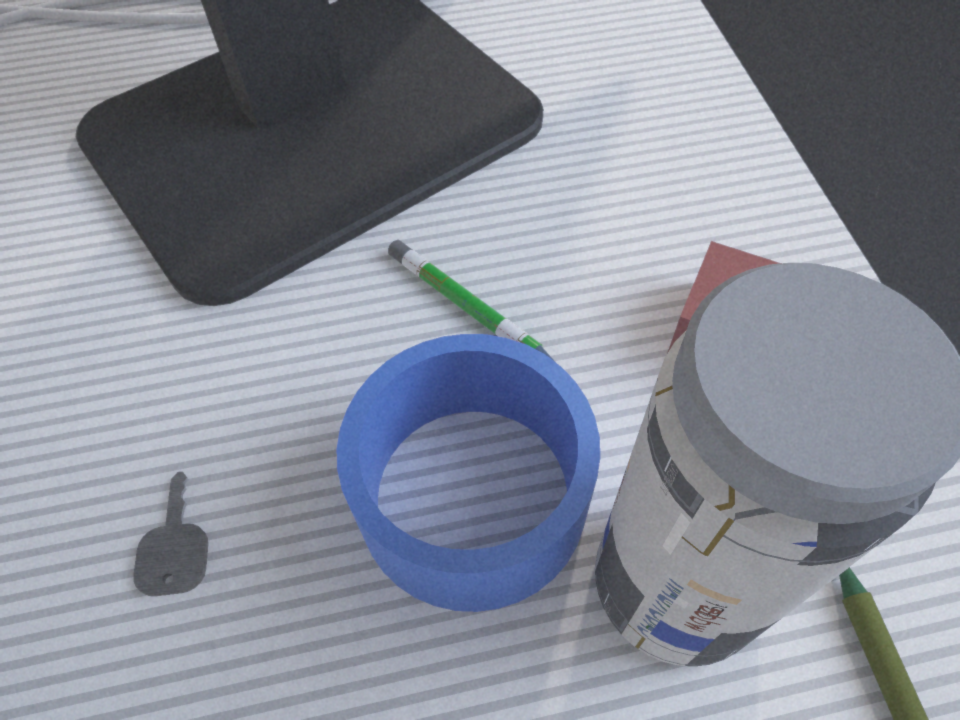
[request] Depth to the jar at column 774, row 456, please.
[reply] 140 mm.
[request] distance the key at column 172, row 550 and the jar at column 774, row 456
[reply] 234 mm.
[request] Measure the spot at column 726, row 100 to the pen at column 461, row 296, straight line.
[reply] 206 mm.
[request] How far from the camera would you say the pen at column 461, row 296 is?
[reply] 342 mm.
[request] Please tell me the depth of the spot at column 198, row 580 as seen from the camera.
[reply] 281 mm.
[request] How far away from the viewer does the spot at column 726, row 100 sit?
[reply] 423 mm.
